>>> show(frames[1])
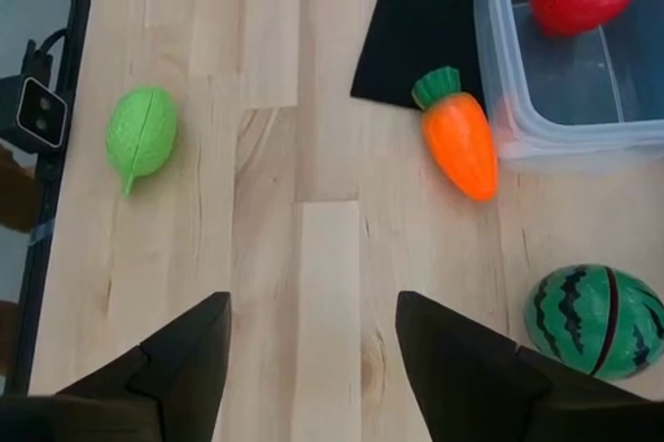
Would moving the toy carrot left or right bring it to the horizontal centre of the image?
Left.

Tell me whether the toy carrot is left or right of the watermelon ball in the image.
Left.

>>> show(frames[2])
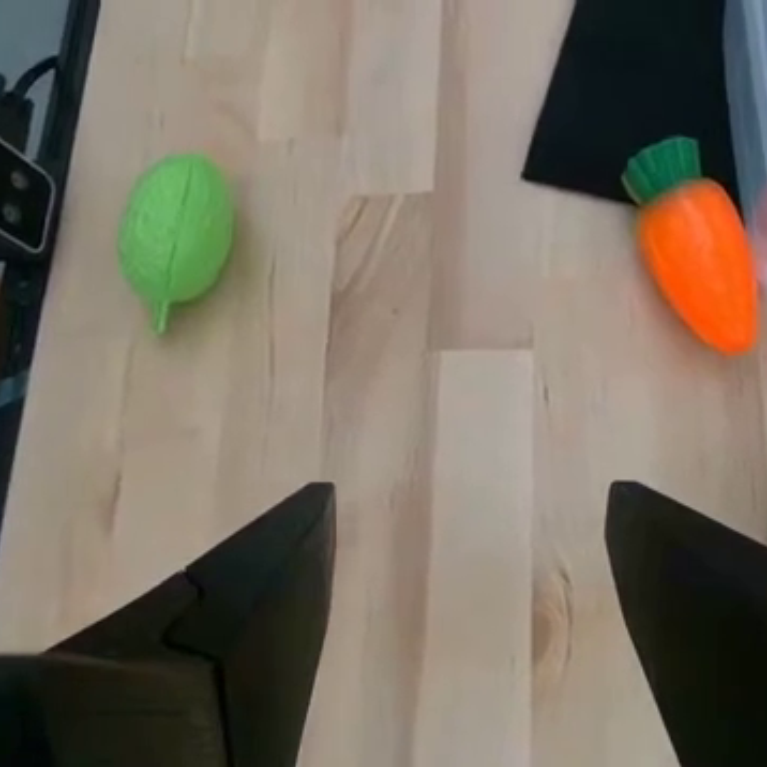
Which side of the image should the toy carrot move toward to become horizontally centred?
Left.

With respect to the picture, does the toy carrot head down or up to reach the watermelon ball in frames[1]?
Down.

